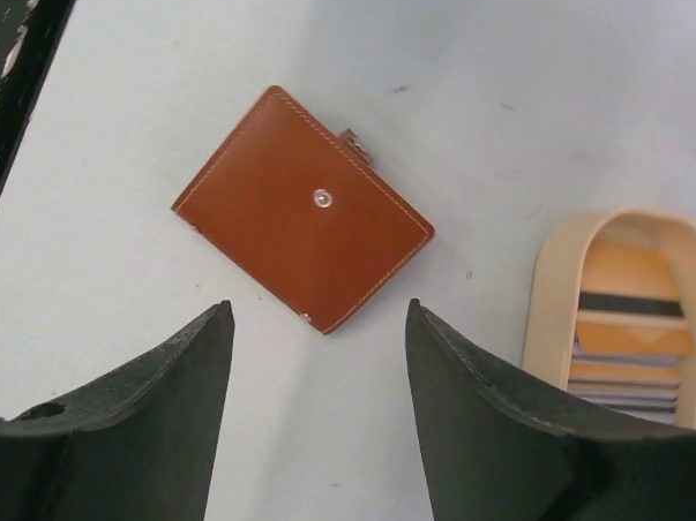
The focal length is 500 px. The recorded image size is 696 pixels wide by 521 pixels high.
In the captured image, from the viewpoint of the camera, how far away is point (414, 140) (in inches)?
11.32

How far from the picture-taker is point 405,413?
29.2 centimetres

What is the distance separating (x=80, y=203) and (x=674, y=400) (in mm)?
352

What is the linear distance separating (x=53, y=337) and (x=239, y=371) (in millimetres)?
92

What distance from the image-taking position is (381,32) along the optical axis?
279 mm

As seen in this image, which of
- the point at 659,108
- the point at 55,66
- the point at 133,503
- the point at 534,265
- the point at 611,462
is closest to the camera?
the point at 611,462

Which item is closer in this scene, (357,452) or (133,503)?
(133,503)

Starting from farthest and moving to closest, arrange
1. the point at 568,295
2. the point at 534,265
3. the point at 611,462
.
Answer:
the point at 534,265, the point at 568,295, the point at 611,462

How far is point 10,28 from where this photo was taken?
0.724 ft

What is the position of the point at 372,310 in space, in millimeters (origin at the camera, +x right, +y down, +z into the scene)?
(13, 28, 283)

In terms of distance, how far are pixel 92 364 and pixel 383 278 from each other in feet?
0.493

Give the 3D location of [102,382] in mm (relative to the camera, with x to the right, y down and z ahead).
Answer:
(-44, 22, 87)

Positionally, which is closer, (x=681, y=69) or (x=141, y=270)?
(x=141, y=270)

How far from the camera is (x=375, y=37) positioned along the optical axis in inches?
10.94

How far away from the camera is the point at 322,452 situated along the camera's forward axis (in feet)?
0.909

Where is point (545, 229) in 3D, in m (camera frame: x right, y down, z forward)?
(0.123, -0.019, 0.318)

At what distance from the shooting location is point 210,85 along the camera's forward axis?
0.824 feet

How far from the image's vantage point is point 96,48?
234mm

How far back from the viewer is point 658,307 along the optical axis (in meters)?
0.308

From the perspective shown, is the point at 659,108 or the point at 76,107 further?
the point at 659,108

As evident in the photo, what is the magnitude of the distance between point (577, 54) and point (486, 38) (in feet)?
0.218

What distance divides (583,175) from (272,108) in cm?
21.1

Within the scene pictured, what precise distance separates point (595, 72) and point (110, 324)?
0.327 metres
